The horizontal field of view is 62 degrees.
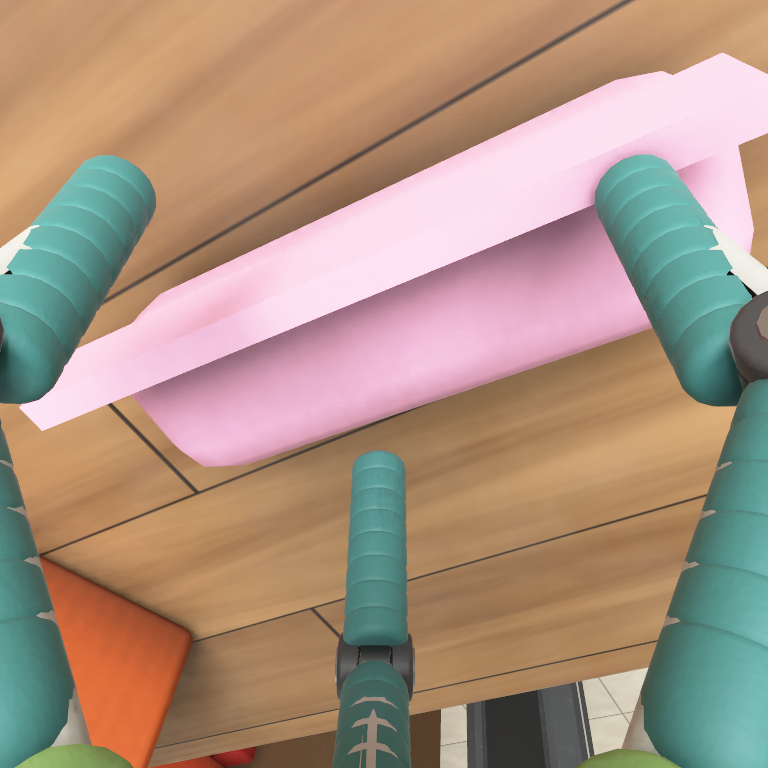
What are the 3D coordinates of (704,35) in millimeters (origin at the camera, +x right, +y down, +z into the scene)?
(81, -89, 162)

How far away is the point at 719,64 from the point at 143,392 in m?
0.161

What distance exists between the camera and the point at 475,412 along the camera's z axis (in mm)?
240

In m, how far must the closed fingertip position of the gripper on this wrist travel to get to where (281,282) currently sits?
0.023

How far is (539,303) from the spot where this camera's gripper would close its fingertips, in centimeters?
4.7

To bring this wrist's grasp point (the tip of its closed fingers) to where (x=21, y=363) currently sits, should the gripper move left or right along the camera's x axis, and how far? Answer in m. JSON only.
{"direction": "left", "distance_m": 0.043}

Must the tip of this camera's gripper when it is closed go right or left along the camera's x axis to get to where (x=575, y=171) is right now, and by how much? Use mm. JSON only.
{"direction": "right", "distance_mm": 35}

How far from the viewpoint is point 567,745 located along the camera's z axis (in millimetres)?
783

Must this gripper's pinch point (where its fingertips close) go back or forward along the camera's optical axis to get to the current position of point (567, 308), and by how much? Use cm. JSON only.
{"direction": "forward", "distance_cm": 2.6}

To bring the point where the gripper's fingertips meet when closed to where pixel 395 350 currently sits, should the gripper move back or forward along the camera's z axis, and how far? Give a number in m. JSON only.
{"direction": "forward", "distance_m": 0.037}

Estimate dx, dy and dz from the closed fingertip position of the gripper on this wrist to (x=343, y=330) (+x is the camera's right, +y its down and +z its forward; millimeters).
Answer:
(-9, 0, 35)

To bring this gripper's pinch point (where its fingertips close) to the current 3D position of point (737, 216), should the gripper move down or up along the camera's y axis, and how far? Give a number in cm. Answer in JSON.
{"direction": "up", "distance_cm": 2.4}

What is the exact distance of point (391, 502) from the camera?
0.153 meters

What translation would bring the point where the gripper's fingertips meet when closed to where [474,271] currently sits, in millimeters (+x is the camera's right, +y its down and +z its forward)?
(23, -13, 23)

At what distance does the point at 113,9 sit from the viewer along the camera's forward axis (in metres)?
0.171

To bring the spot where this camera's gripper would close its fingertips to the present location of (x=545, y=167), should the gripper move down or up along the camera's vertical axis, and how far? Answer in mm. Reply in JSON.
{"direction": "up", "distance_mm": 26}

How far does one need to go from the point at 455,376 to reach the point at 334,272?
5.7 centimetres

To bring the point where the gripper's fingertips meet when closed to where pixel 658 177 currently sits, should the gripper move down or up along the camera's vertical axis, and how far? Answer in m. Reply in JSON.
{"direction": "up", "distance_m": 0.019}

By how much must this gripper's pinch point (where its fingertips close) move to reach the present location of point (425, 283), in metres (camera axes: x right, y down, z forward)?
(0.012, -0.011, 0.026)

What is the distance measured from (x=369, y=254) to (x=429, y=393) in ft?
0.200
